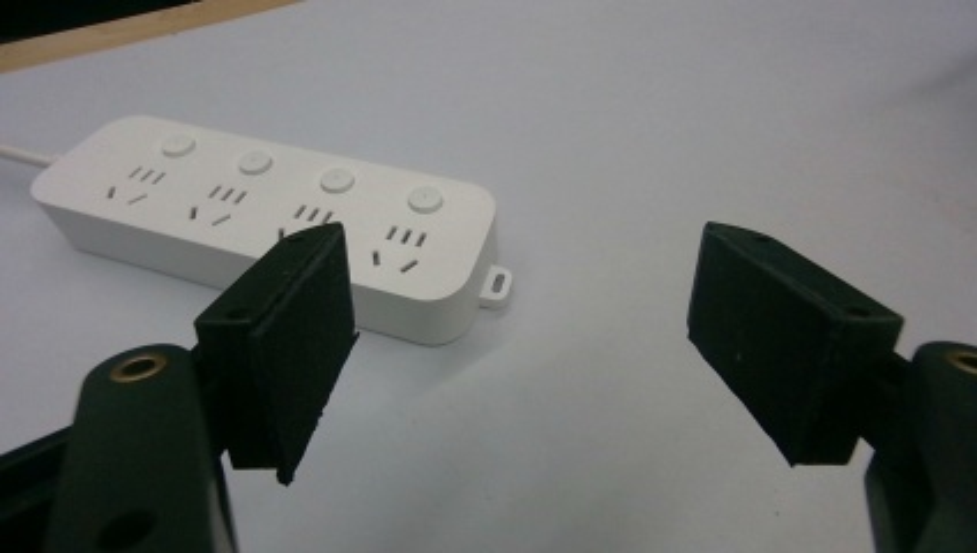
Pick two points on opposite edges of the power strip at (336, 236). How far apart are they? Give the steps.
True size: about 21.7 cm
Edge pixels: (54, 166), (510, 280)
Apparent size = sqrt((510 - 54)^2 + (280 - 166)^2) = 470 px
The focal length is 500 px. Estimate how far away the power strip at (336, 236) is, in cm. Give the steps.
Depth = focal length * true size / apparent size = 500 * 21.7 / 470 = 23.1 cm
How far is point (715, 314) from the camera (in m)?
0.100
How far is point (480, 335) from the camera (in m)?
0.213
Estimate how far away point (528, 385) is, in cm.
19.8
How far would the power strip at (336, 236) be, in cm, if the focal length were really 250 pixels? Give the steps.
Depth = focal length * true size / apparent size = 250 * 21.7 / 470 = 11.5 cm
